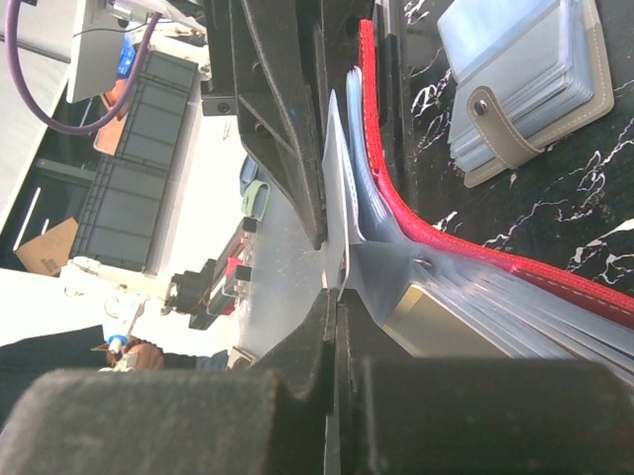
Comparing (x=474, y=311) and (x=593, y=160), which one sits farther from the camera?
(x=593, y=160)

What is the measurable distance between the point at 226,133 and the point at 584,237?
33.40 inches

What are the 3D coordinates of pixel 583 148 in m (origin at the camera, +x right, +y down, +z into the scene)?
(0.140, -0.046, 0.215)

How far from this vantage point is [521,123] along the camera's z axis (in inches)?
9.39

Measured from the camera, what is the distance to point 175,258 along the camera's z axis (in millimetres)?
2337

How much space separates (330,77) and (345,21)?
0.85 inches

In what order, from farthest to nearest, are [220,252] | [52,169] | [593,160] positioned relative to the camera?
[52,169] > [220,252] > [593,160]

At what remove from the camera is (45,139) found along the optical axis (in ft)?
8.836

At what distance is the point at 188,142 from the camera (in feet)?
8.654

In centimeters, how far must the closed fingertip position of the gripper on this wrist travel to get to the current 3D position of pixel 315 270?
38.4

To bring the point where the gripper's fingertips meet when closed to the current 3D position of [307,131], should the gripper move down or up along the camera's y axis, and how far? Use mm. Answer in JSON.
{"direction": "up", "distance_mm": 60}

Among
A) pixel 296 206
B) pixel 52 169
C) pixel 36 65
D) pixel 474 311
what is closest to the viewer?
pixel 474 311

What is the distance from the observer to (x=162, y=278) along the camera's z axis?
3.741 feet

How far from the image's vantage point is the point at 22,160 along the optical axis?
257.5 cm

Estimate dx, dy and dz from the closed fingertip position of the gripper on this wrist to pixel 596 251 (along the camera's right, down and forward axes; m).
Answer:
(0.126, -0.014, 0.047)

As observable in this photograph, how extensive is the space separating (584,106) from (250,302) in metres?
0.685

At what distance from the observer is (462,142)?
28.0cm

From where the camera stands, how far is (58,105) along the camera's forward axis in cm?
278.7

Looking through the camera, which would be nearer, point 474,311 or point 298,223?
point 474,311

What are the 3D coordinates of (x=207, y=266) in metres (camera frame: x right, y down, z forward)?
(-0.279, 0.075, 1.121)

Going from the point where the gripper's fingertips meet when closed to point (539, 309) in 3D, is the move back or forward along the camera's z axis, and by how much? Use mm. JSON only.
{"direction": "back", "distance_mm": 42}

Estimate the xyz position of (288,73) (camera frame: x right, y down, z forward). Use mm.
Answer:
(-10, -60, 157)

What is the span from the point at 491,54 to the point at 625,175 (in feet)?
0.434

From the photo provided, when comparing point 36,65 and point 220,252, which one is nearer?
point 220,252

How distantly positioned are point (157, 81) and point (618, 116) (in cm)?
290.4

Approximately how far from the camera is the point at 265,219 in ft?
2.750
